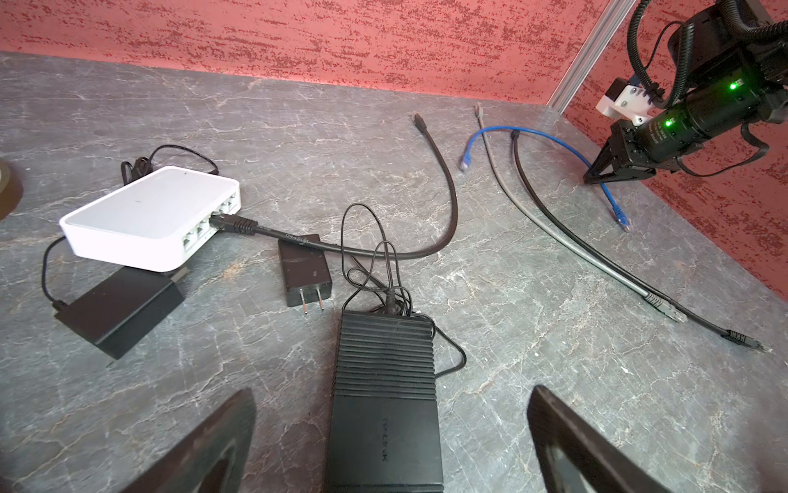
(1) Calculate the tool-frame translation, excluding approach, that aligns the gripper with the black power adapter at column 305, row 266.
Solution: 2.6 inches left and 1.1 inches down.
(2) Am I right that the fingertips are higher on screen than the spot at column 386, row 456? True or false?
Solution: True.
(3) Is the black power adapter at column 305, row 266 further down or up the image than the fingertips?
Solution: Up.
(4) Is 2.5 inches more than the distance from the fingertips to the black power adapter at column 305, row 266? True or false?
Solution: False.
